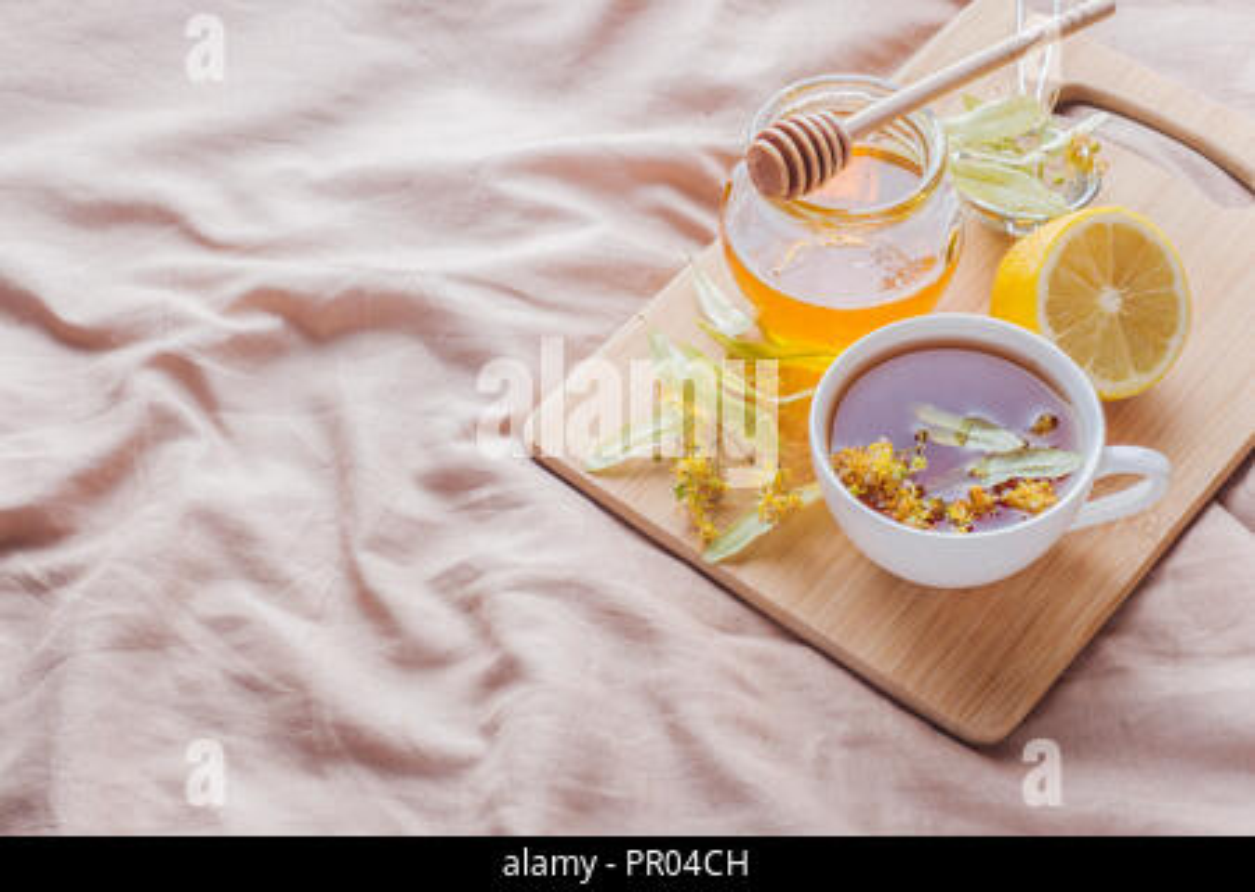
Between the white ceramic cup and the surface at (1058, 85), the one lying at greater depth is the surface at (1058, 85).
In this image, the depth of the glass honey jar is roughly 0.65 m.
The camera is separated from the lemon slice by 0.67 m.
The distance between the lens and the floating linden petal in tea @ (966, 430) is 0.65 m.
